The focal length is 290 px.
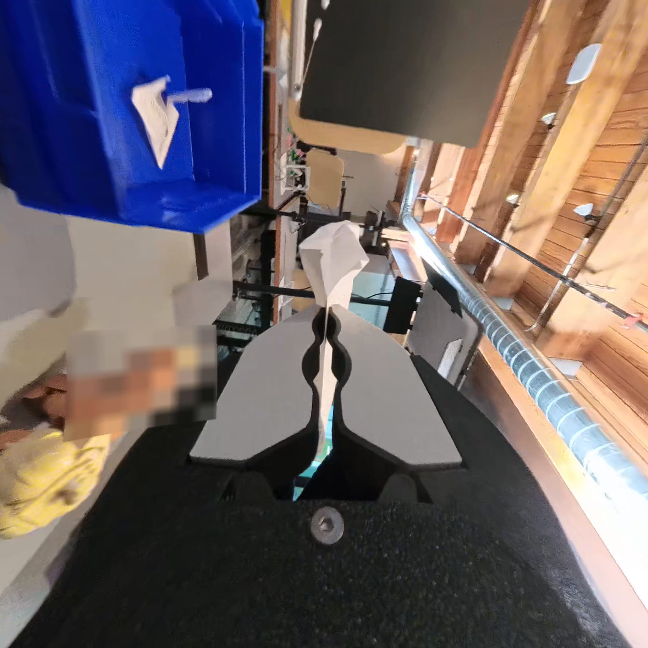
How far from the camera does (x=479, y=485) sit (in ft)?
0.195

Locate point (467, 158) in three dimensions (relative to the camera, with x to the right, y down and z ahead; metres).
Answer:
(2.498, -2.851, 4.937)

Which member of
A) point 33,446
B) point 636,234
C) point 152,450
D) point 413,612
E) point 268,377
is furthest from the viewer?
point 636,234

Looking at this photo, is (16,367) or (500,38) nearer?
(16,367)

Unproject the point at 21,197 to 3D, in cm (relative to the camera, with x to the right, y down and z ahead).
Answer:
(-21.7, -9.0, 20.9)

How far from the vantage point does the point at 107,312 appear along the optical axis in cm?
34.6

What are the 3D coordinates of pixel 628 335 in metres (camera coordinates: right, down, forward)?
(2.344, 0.088, 2.163)

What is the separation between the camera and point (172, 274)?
0.476m

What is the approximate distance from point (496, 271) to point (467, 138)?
3.335 metres

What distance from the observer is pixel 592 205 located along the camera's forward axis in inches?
103.65

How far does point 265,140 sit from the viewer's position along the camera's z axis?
5.193 ft

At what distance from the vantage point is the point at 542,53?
3308mm

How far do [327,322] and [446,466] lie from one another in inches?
2.80

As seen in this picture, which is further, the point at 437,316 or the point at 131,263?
the point at 437,316

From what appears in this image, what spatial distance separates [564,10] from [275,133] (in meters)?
4.096

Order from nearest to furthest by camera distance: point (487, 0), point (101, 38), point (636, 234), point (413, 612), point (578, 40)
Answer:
point (413, 612)
point (101, 38)
point (487, 0)
point (636, 234)
point (578, 40)

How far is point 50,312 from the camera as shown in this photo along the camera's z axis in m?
0.274

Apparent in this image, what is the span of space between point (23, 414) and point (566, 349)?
329.8 centimetres

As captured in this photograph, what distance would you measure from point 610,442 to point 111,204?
222.4 centimetres

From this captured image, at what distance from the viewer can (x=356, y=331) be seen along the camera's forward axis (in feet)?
0.354

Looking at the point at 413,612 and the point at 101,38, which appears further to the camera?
the point at 101,38

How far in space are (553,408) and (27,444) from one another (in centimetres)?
235.6

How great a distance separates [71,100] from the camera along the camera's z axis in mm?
177
